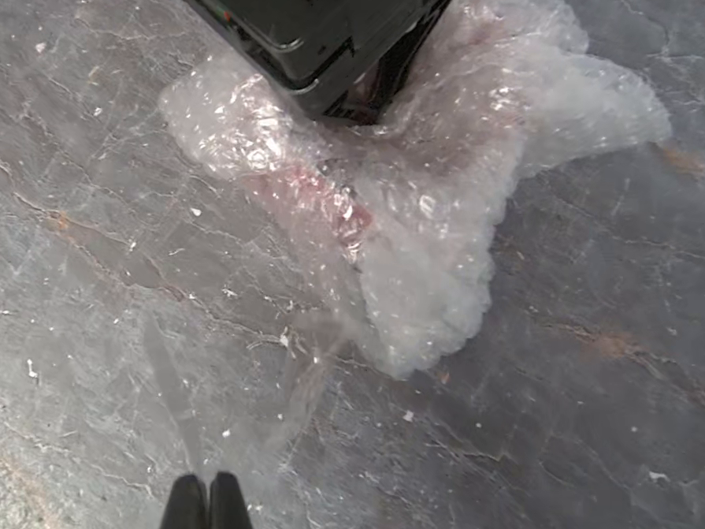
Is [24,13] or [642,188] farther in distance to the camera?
[642,188]

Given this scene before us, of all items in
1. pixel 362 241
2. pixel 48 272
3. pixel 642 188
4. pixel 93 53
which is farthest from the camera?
pixel 642 188

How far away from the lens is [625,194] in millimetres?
314

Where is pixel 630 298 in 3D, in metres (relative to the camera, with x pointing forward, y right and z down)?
(0.305, 0.128, 0.013)

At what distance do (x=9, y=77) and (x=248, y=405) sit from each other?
0.646ft

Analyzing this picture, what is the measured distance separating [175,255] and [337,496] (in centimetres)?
12.5

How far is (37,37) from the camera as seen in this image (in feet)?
0.789

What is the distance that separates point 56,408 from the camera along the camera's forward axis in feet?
0.724

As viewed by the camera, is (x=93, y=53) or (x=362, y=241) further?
(x=93, y=53)

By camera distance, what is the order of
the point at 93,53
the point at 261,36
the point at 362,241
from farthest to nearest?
the point at 93,53
the point at 362,241
the point at 261,36

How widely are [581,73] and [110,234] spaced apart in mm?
199

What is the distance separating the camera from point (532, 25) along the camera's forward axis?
7.81 inches

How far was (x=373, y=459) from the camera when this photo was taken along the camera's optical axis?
25.8cm

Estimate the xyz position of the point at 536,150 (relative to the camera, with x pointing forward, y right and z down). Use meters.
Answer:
(0.201, 0.059, -0.037)

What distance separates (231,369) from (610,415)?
0.581 ft

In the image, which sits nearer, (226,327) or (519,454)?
(226,327)

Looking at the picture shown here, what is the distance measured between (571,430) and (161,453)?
18.9cm

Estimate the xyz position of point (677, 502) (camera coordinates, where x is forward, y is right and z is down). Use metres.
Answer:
(0.294, 0.137, 0.097)

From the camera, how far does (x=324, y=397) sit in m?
0.256

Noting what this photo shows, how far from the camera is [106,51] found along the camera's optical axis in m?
0.250

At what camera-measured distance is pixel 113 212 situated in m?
0.240

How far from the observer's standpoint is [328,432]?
25.5 centimetres

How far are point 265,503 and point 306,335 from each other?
0.071 metres
